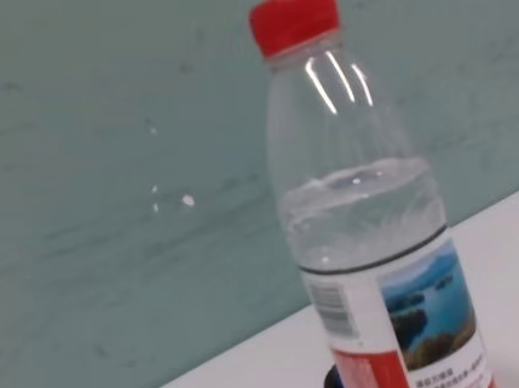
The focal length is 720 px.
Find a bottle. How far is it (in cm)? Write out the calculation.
Pixel: (358, 198)
Edges: (297, 261), (445, 215)
Apparent size = √((445 - 297)² + (261 - 215)²) = 155 px
Real size ≈ 6.0 cm
Depth = focal length × real size / apparent size = 720 × 6.0 / 155 = 27.9 cm
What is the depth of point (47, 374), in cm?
52.7
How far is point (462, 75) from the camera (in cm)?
67.1
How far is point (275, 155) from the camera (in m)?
0.285
